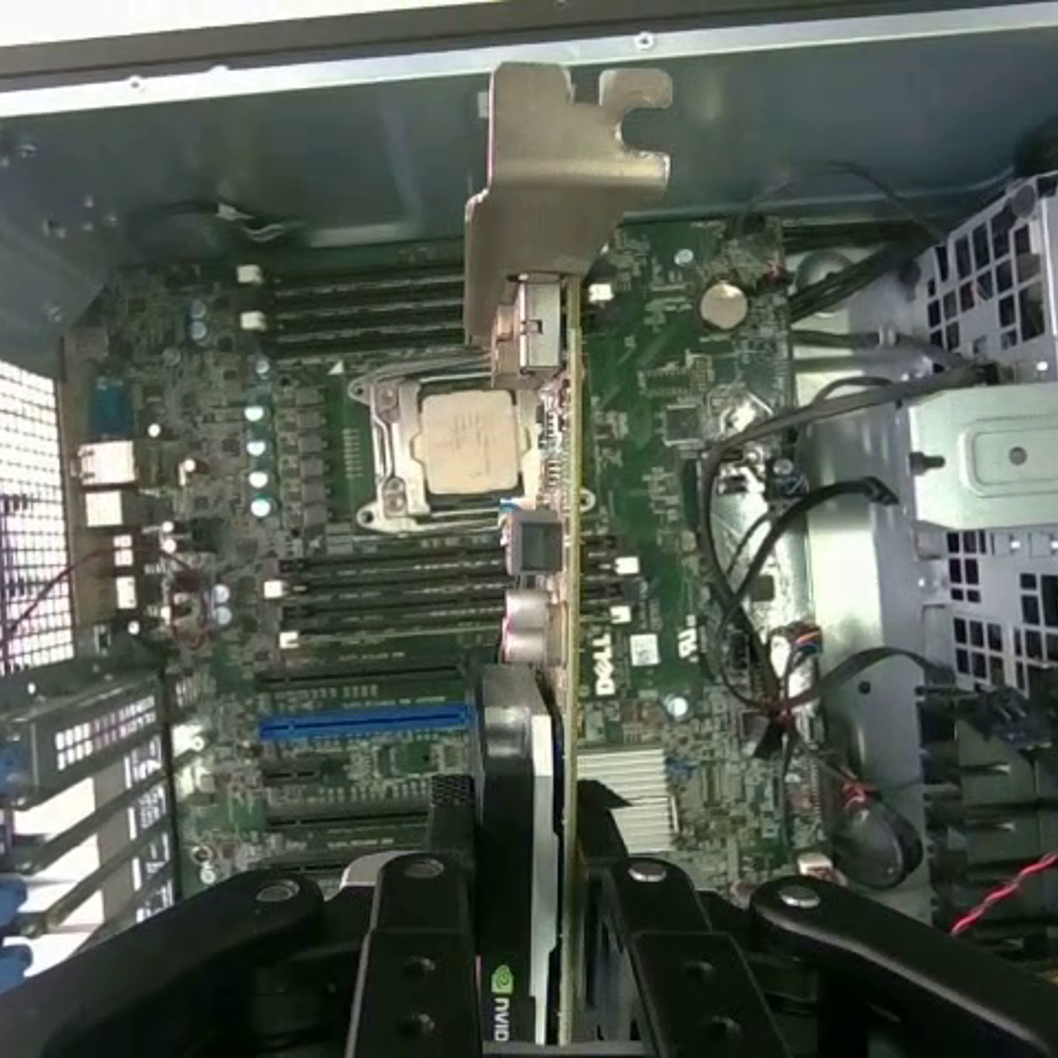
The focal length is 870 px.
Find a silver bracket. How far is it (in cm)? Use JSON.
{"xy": [1003, 457], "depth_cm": 29.3}
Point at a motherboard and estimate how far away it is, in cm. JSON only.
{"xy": [298, 424], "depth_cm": 37.7}
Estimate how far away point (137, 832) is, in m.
0.35
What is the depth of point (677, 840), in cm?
37.3
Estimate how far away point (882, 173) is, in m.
0.34
